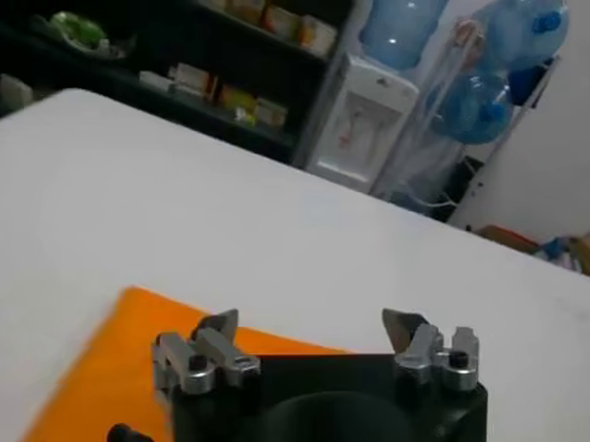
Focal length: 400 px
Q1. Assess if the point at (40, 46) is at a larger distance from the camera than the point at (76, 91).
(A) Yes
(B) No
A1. A

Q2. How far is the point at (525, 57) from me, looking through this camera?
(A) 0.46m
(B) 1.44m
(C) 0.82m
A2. B

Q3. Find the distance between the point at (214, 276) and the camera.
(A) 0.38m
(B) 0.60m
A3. A

